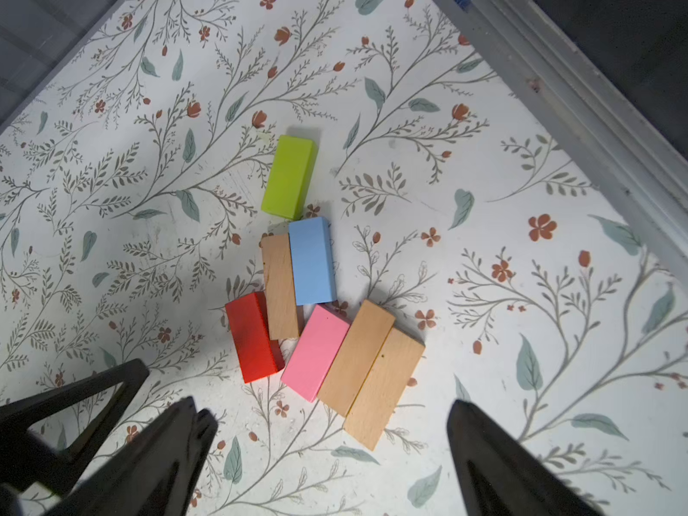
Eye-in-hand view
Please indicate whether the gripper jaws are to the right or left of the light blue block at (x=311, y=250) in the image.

Right.

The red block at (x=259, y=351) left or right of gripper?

Left.

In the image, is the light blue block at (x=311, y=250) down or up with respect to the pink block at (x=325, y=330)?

Up.

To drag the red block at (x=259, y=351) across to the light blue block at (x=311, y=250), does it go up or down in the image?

Up.

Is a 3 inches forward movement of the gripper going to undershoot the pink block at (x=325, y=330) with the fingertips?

Yes.

